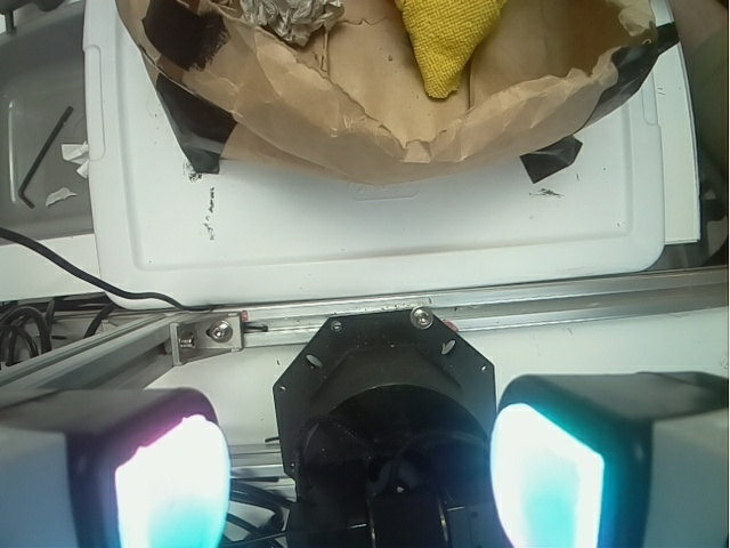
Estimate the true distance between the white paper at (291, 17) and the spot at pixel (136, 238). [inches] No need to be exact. 8 inches.
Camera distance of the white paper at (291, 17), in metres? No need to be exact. 0.24 metres.
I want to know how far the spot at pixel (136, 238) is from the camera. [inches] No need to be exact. 11 inches.
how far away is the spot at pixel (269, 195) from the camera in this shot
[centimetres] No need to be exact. 28 centimetres.
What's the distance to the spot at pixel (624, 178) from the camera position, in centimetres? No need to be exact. 27 centimetres.
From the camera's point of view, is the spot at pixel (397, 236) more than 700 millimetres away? No.
